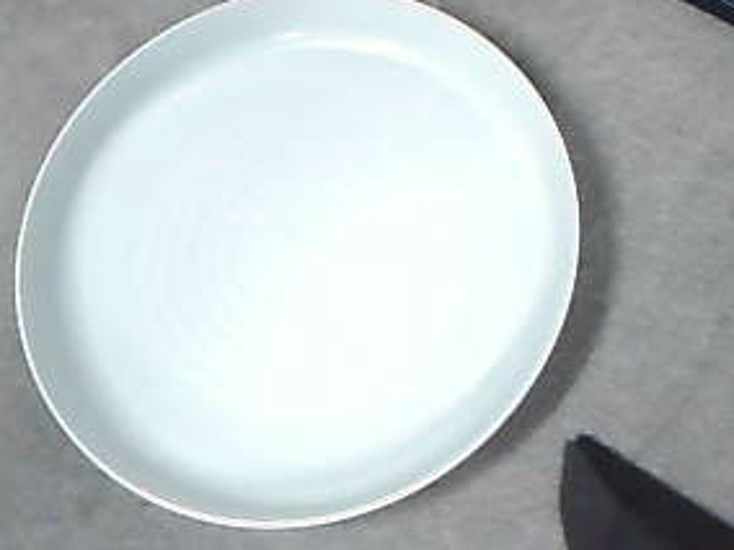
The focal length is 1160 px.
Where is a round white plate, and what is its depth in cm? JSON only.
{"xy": [301, 246], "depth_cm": 38.6}
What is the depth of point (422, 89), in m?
0.39
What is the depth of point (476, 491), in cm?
34.3
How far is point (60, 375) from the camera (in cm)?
38.0
